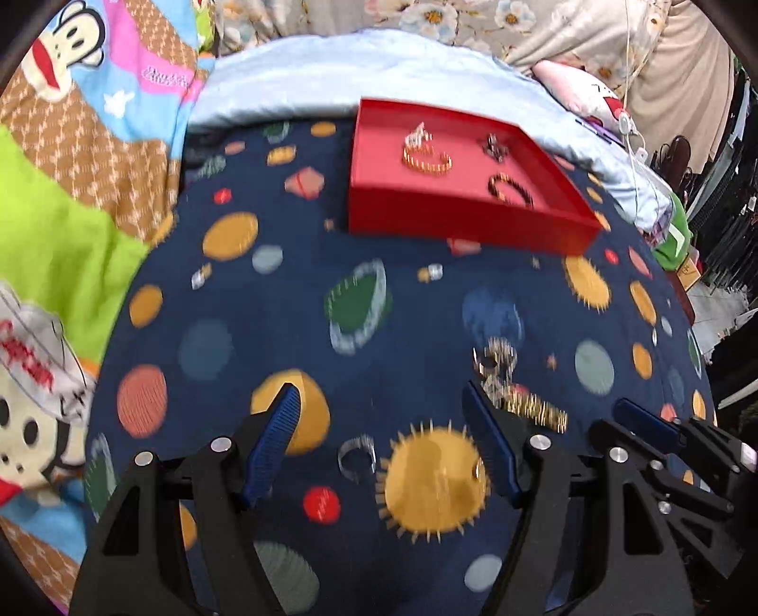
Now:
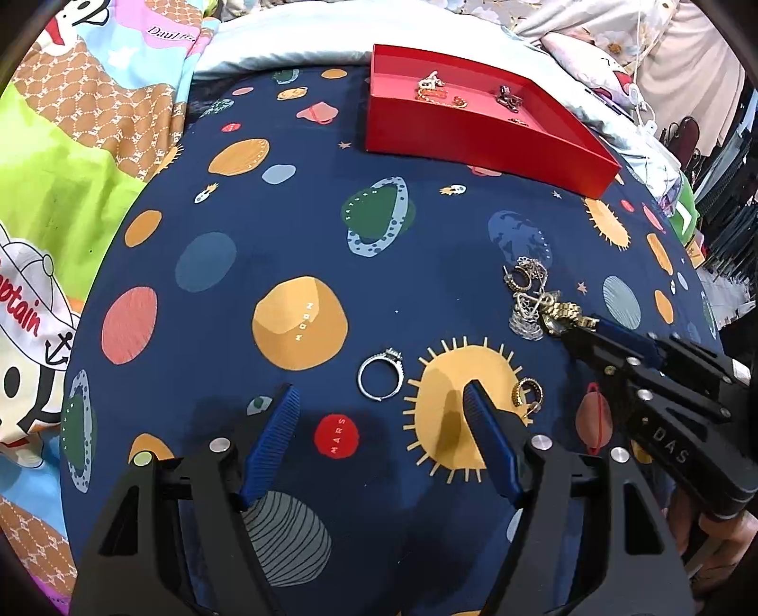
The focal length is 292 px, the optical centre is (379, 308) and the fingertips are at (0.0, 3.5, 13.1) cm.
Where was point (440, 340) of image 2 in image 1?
[408, 422]
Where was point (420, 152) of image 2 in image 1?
[401, 232]
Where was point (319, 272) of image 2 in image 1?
[305, 366]
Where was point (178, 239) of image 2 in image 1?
[179, 322]
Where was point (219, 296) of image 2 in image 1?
[219, 385]
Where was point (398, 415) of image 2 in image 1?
[371, 490]
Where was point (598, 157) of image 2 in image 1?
[580, 222]
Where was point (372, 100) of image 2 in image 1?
[352, 190]
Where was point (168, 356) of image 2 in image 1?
[180, 434]
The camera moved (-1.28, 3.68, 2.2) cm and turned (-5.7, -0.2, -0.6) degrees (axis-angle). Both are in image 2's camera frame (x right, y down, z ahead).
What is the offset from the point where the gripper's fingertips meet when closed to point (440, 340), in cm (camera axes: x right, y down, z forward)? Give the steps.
In image 1: (408, 422)
Lens distortion: too large to triangulate
Estimated depth: about 14.0 cm
Right of the camera = (x - centre x) * depth / focal length = (440 - 379) * 14.0 / 292 = 2.9 cm
Down from the camera = (y - centre y) * depth / focal length = (340 - 308) * 14.0 / 292 = 1.5 cm
From the fingertips = (right, down, depth) - fingertips = (2.9, 1.5, 14.0) - (0.0, 3.5, 13.1) = (2.9, -2.0, 0.9) cm
Between the fingers? maybe
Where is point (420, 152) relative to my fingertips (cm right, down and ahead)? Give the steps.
In image 1: (401, 232)
Lens distortion: too large to triangulate
Estimated depth: about 20.1 cm
Right of the camera: about 3.2 cm
Down from the camera: about -12.0 cm
From the fingertips = (right, down, depth) - fingertips = (3.2, -12.0, 20.1) - (0.0, 3.5, 13.1) = (3.2, -15.5, 7.0) cm
Between the fingers? no
